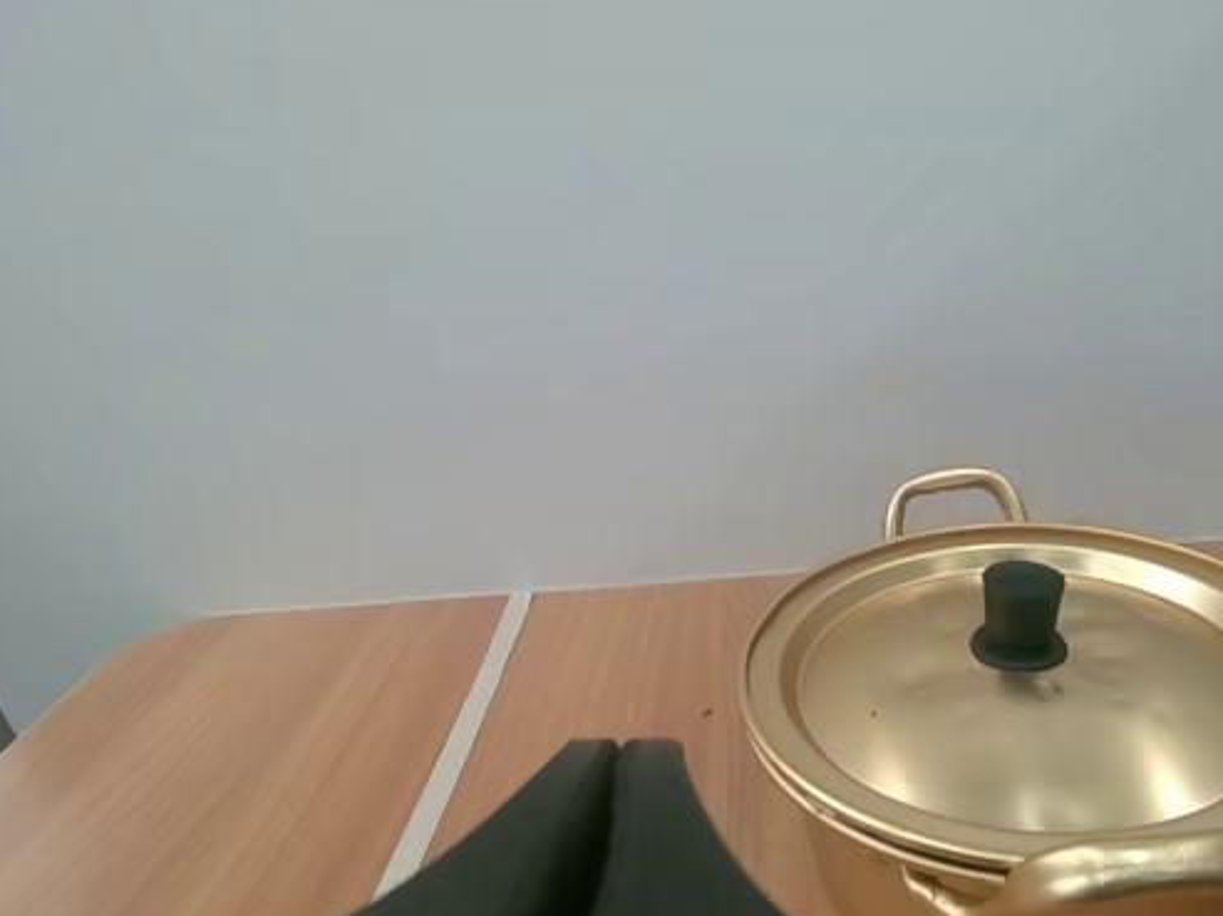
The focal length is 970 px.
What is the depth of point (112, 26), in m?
0.399
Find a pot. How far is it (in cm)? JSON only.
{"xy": [1050, 740], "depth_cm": 24.8}
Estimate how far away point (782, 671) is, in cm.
29.6
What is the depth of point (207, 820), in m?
0.372
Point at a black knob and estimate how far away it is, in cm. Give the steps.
Location: (1018, 641)
Edge pixels: (1018, 562), (1018, 671)
Size in pixels = 671 - 562 = 109 px
Physical size ≈ 3.1 cm
Depth = focal length × physical size / size in pixels = 970 × 3.1 / 109 = 27.6 cm
